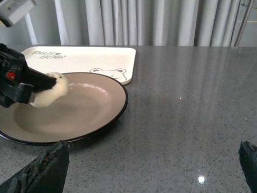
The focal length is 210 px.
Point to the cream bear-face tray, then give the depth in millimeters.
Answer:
[85, 57], 680 millimeters

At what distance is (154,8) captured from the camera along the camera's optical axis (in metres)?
0.755

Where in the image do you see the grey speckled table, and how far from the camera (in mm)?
(201,103), 440 mm

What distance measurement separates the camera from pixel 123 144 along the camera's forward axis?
0.336 m

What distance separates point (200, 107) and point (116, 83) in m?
0.178

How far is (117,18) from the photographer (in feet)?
2.462

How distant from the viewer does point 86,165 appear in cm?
29.8

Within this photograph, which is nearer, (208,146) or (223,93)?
(208,146)

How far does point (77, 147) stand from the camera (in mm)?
331

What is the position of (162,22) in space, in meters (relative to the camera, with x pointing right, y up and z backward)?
(0.124, 0.269, -0.760)

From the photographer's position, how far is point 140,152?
0.320m

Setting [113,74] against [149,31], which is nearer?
[113,74]

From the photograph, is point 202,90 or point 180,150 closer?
point 180,150

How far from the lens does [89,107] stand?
393mm

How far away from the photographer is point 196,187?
262 mm

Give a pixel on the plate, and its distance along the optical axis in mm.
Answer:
(90, 113), 378 mm

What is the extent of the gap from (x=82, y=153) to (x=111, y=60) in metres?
0.393

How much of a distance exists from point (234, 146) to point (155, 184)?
14.8cm

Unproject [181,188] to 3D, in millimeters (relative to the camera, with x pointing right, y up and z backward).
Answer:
(67, -117, -262)

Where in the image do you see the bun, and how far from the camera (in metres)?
(51, 92), 0.335 metres

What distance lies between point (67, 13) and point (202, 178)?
705mm
